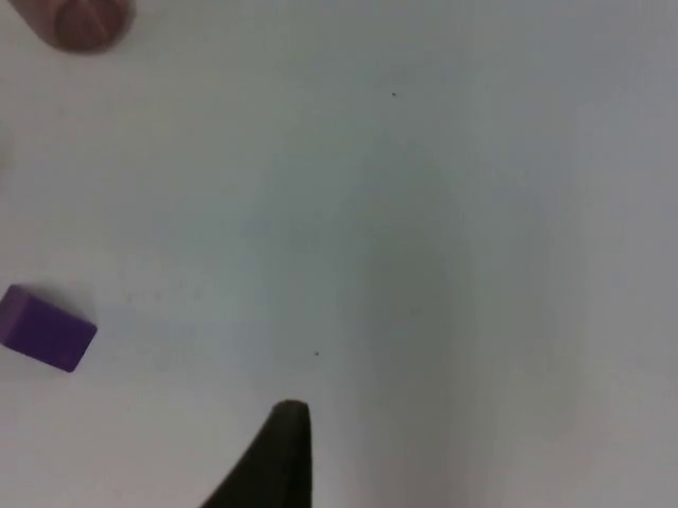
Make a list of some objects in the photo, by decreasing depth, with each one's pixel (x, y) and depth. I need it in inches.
1. reddish brown cup: [73, 25], 15.1 in
2. purple block: [30, 325], 13.5 in

